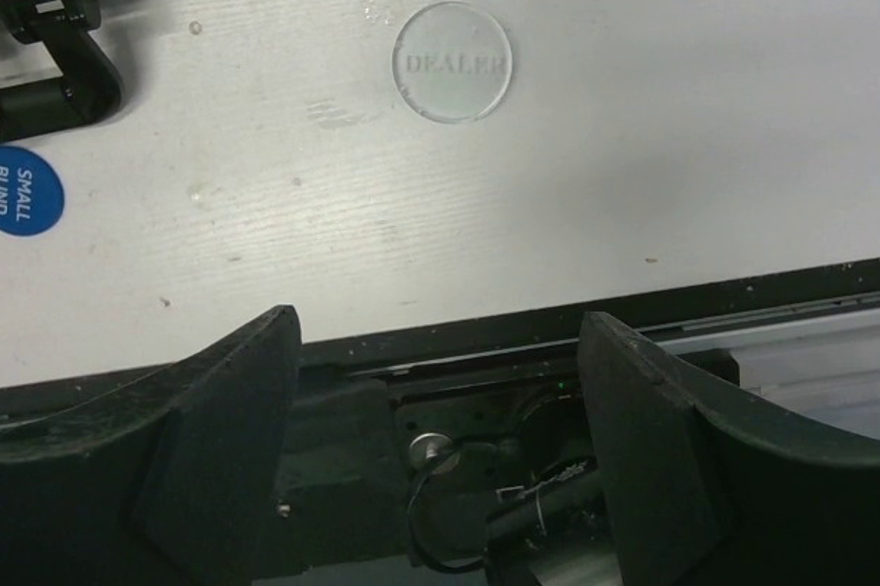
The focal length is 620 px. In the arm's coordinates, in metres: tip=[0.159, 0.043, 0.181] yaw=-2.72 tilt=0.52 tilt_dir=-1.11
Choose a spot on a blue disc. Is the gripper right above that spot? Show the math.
Blue disc: pixel (17, 193)
Where the gripper would land: (448, 156)
Error right in the image ≈ -0.232 m
Error up in the image ≈ -0.021 m
Image right, in the arm's axes = (cos(yaw), sin(yaw)) = (cos(-2.72), sin(-2.72)) = (-0.912, -0.409)
Image up, in the arm's axes = (-sin(yaw), cos(yaw)) = (0.409, -0.912)
Move = error right × image right + error up × image up = -0.232 × (-0.912, -0.409) + (-0.021) × (0.409, -0.912) = (0.203, 0.114) m
New position = tip + move = (0.159, 0.043) + (0.203, 0.114) = (0.362, 0.157) m
Length of the move = √(0.203² + 0.114²) = 0.233 m
Lined up (within 0.02 m)? 0.233 ≥ 0.02, so no
